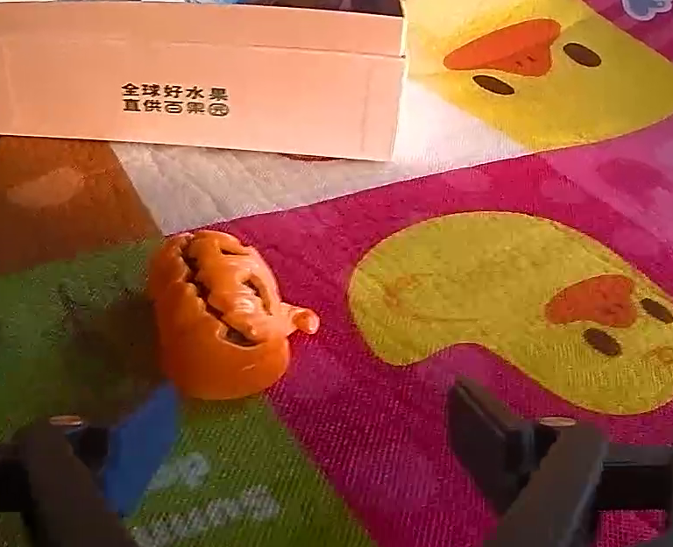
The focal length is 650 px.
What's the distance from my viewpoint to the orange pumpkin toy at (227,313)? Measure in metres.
0.171
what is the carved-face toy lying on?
a colorful mat with duck pictures
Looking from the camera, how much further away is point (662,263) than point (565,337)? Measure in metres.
0.041
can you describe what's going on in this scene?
an orange jack-o'-lantern toy is lying tipped over on a colorful mat printed with yellow ducks. behind it is a pale box with chinese writing on its side. two dark gripper fingers reach in from the bottom of the view.
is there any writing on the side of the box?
yes, there are chinese characters printed on it.
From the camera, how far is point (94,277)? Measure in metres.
0.215
